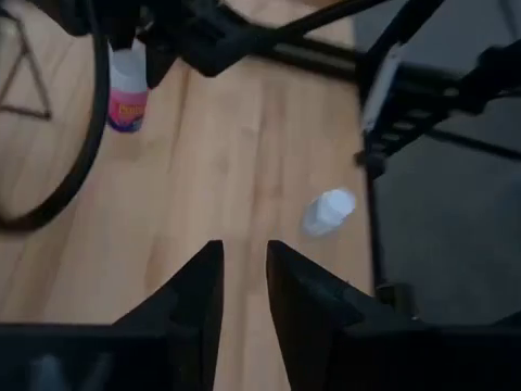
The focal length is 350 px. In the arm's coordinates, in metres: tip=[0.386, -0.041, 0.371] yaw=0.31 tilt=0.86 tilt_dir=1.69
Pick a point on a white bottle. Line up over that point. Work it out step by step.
White bottle: pixel (330, 207)
Where the gripper would land: (162, 355)
Error right in the image: about 0.207 m
Error up in the image: about 0.180 m
Image right, in the arm's axes = (cos(yaw), sin(yaw)) = (cos(0.31), sin(0.31)) = (0.952, 0.305)
Image up, in the arm's axes = (-sin(yaw), cos(yaw)) = (-0.305, 0.952)
Move = error right * image right + error up * image up = 0.207 * (0.952, 0.305) + 0.180 * (-0.305, 0.952) = (0.142, 0.234) m
New position = tip + move = (0.386, -0.041) + (0.142, 0.234) = (0.528, 0.193) m
Distance to move = sqrt(0.142^2 + 0.234^2) = 0.274 m
Lined up already (within 0.02 m)? 0.274 >= 0.02, so no
